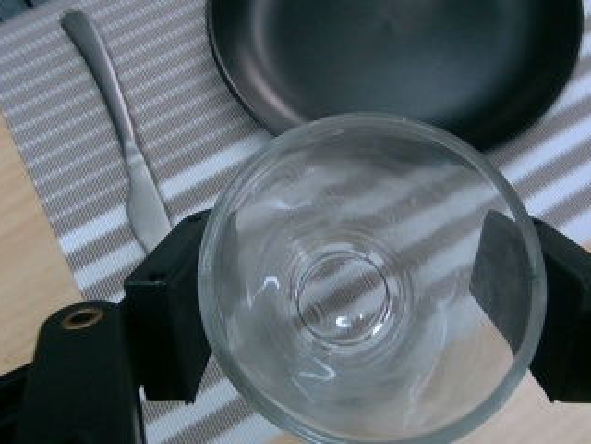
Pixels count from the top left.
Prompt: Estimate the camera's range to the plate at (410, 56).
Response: 233 mm

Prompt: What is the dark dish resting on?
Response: The dark dish is resting on a striped placemat.

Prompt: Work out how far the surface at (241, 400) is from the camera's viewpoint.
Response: 205 mm

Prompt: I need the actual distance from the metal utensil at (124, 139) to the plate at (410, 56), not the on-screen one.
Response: 175 mm

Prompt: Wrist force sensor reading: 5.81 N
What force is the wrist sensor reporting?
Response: The wrist sensor is reporting a force of 5.81 N.

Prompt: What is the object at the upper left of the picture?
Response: A metal knife

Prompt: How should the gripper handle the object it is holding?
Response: Hold it gently but securely and set it down slowly, since it could break or slip.

